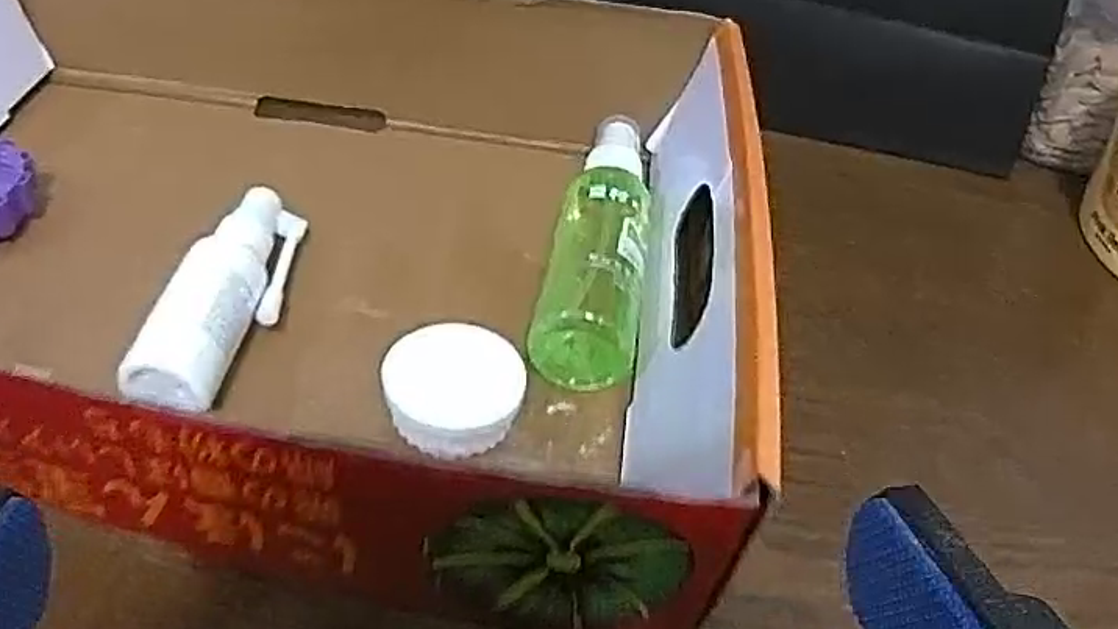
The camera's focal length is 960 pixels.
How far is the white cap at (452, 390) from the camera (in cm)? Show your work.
Real size ≈ 4.1 cm
Endpoints: (381, 390), (526, 390)
Size in the image = 526 − 381 = 145 px
Distance from the camera = focal length × real size / size in the image = 960 × 4.1 / 145 = 27.1 cm
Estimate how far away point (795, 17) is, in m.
0.396
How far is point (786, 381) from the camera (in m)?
0.298
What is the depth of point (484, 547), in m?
0.199
